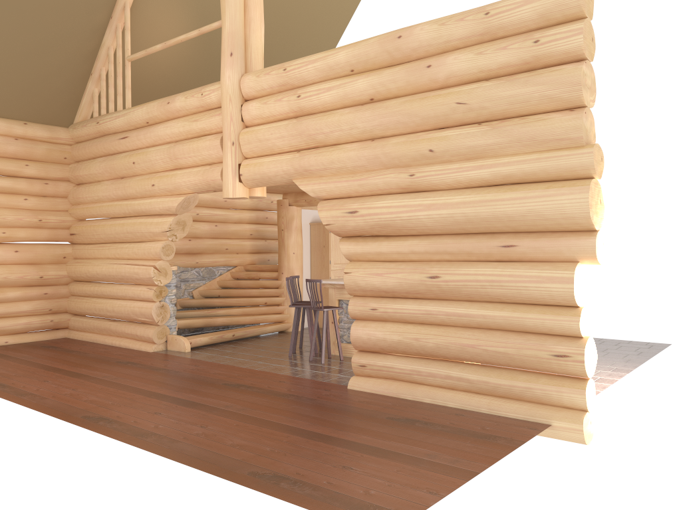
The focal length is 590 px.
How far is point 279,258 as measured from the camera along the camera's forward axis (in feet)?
42.8

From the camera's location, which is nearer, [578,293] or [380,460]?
[380,460]

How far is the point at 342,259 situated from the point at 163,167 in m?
4.91

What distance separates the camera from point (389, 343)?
7.22 m

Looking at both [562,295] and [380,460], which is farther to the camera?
[562,295]

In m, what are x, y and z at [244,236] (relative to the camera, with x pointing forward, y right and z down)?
(13.72, -2.24, -0.44)

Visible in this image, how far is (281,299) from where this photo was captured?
12.9 meters

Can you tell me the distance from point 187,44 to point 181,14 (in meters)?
0.68

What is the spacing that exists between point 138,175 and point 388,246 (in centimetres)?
581

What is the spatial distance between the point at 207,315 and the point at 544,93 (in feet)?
26.9

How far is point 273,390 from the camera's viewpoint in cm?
747

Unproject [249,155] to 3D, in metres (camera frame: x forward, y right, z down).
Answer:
(8.95, -1.39, -1.52)

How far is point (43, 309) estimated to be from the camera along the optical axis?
1200 centimetres

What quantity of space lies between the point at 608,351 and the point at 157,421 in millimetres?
7541

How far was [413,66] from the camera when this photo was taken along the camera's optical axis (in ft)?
23.2

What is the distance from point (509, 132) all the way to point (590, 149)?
2.81 feet

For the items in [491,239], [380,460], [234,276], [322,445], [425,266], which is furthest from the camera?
[234,276]

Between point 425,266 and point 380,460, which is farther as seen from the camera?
point 425,266

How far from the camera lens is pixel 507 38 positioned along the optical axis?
21.0ft

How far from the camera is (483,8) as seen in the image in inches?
256

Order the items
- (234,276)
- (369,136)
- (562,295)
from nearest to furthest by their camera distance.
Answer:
(562,295)
(369,136)
(234,276)

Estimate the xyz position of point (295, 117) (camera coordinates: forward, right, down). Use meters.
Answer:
(8.49, -0.65, -1.98)

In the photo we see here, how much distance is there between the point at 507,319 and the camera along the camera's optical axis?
628 centimetres
